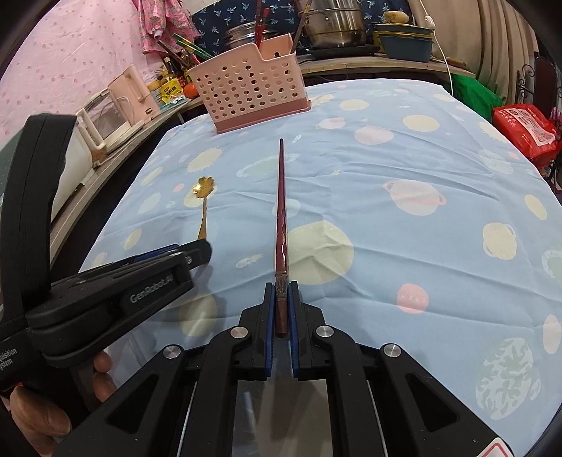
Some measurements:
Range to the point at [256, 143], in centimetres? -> 28.2 cm
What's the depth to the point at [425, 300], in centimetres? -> 10.0 cm
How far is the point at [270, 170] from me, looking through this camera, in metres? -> 0.224 m
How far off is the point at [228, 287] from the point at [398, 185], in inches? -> 6.1 in
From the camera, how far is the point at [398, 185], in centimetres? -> 15.9 cm
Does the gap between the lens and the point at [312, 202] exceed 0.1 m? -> yes
